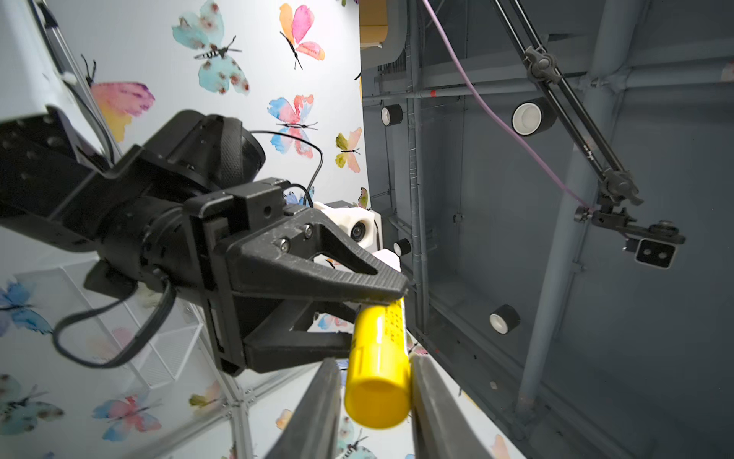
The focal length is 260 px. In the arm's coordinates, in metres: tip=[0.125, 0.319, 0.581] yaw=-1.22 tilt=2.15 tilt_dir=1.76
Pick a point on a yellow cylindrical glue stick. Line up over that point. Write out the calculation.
Yellow cylindrical glue stick: pixel (378, 371)
Spot straight below the gripper: (356, 384)
Error right in the image ~ 0.005 m
Error up in the image ~ -0.008 m (measured in the arm's xy plane; from this camera angle, the point appears above the landing spot)
Image right, in the arm's axes = (cos(yaw), sin(yaw)) = (cos(-1.22), sin(-1.22)) = (0.344, -0.939)
Image up, in the arm's axes = (-sin(yaw), cos(yaw)) = (0.939, 0.344)
Move = error right * image right + error up * image up = 0.005 * (0.344, -0.939) + (-0.008) * (0.939, 0.344) = (-0.006, -0.007) m
New position = tip + move = (0.125, 0.319) + (-0.006, -0.007) = (0.119, 0.312) m
Length of the move = sqrt((-0.006)**2 + (-0.007)**2) = 0.009 m
Already lined up (within 0.02 m)? 0.009 < 0.02, so yes
